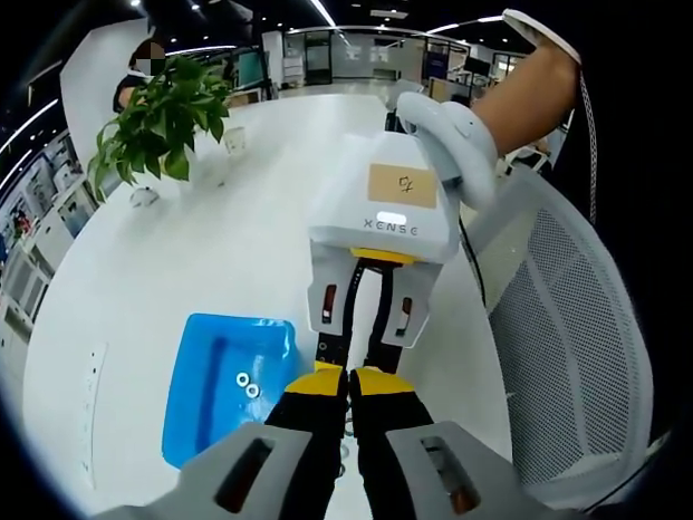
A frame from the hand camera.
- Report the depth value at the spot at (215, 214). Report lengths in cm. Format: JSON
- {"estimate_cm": 40.4}
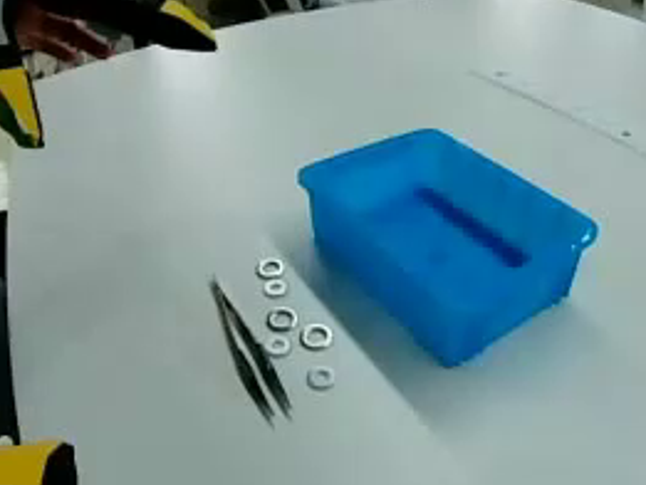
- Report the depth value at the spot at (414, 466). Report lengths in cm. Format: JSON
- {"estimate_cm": 23.1}
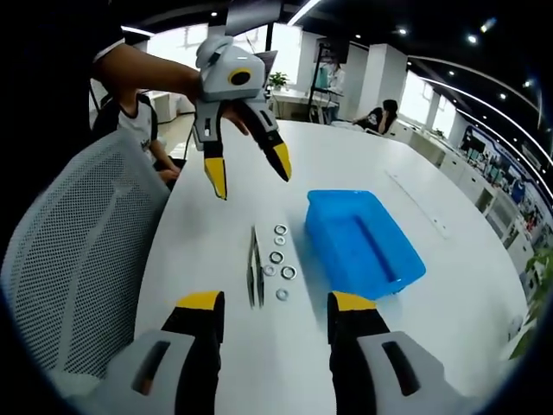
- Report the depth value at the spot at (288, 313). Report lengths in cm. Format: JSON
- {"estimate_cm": 17.4}
